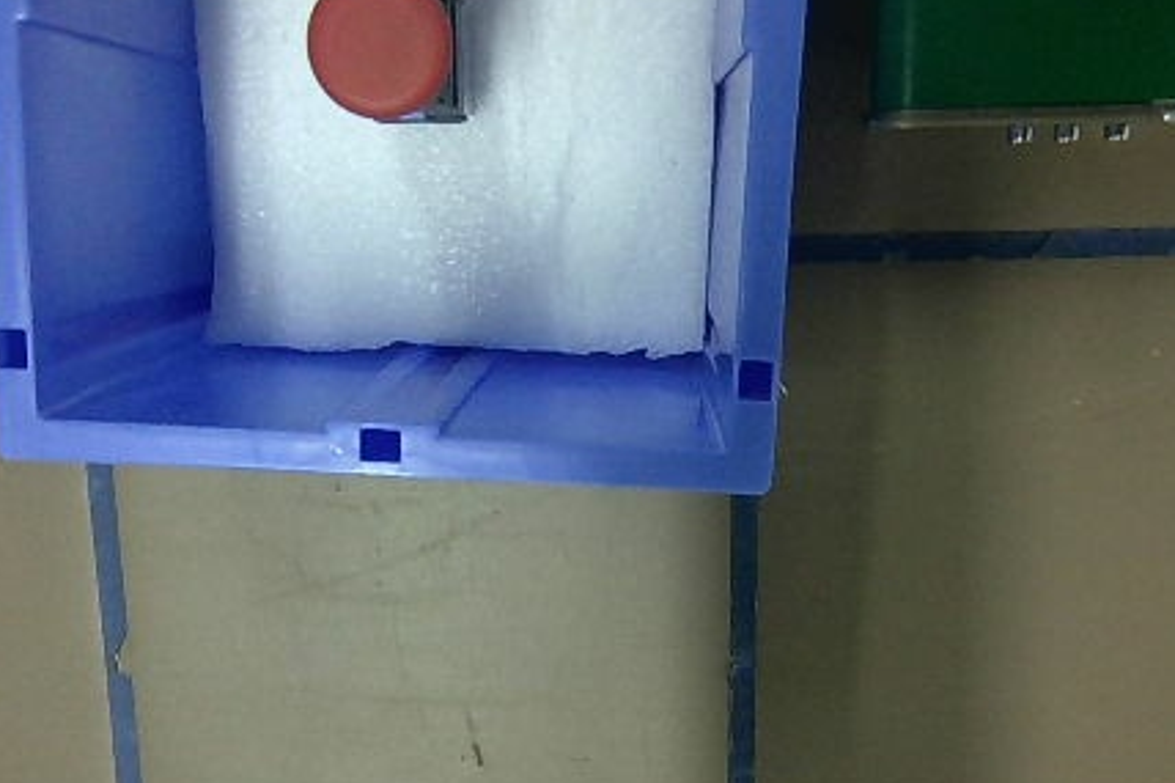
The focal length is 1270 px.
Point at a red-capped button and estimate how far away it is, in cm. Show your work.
Position in the image: (377, 34)
Edge pixels: (308, 43), (451, 43)
Size in the image = 451 − 308 = 143 px
Real size ≈ 3.7 cm
Depth = focal length × real size ÷ size in the image = 1270 × 3.7 ÷ 143 = 32.9 cm
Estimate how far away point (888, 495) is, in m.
0.47
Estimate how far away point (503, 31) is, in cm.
40.5
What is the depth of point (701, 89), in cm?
40.7
